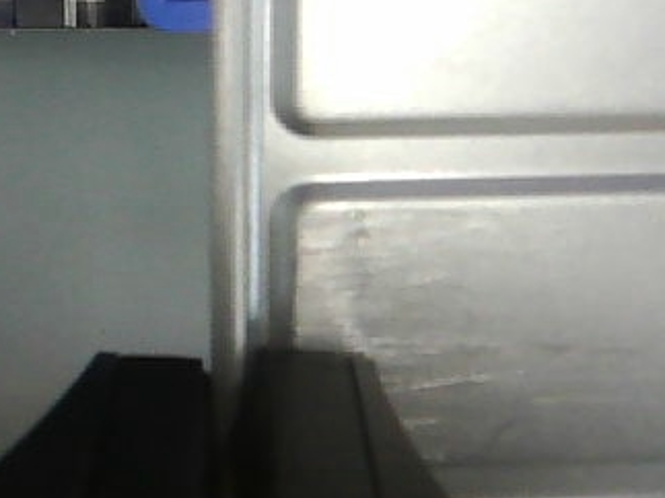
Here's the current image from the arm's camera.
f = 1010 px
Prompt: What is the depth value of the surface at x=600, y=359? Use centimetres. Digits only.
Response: 13.3

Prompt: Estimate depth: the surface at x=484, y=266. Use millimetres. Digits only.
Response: 126

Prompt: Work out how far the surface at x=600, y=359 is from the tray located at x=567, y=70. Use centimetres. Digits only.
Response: 3.7

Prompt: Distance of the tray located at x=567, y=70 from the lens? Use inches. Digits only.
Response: 4.8

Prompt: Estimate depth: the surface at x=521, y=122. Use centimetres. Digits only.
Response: 12.2

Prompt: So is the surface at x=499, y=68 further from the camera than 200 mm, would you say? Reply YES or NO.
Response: NO

